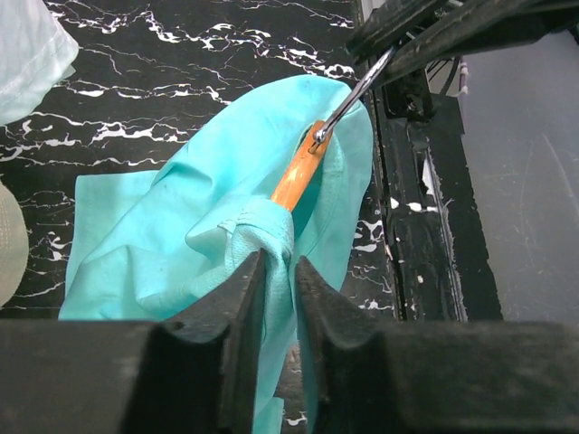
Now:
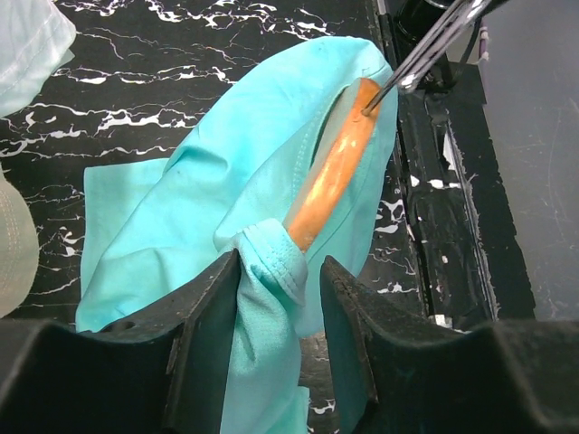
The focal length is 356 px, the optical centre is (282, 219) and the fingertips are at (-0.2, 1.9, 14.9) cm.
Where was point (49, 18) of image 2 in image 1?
[54, 36]
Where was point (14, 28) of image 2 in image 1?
[22, 45]
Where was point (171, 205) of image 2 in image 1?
[155, 217]
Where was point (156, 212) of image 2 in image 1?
[139, 222]
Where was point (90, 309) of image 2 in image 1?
[73, 312]
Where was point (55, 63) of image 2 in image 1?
[57, 77]
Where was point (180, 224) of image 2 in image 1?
[161, 236]
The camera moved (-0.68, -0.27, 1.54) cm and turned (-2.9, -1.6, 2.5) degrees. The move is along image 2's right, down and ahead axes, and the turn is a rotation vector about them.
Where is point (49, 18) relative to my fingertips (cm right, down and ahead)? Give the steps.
In image 1: (54, 36)
Lens distortion: small
With the camera's turn undone = (54, 36) rotated by (2.9, 1.6, -2.5) degrees = (54, 26)
Disparity in y = 26 - 18 = 8 px, too small to triangulate
Depth ~ 22.3 cm
Right of the camera ~ -14.9 cm
Down from the camera ~ -12.8 cm
Offset = (right, down, depth) - fingertips = (-14.9, -12.8, 22.3) - (-0.2, 1.9, 14.9) = (-14.7, -14.7, 7.4) cm
Is that point where the fingertips would close? no
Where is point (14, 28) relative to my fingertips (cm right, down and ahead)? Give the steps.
In image 1: (22, 45)
Lens distortion: small
With the camera's turn undone = (22, 45) rotated by (2.9, 1.6, -2.5) degrees = (23, 37)
Disparity in x = 23 - 14 = 9 px, too small to triangulate
Depth ~ 19.6 cm
Right of the camera ~ -15.0 cm
Down from the camera ~ -10.7 cm
Offset = (right, down, depth) - fingertips = (-15.0, -10.7, 19.6) - (-0.2, 1.9, 14.9) = (-14.8, -12.6, 4.7) cm
Is that point where the fingertips would close? no
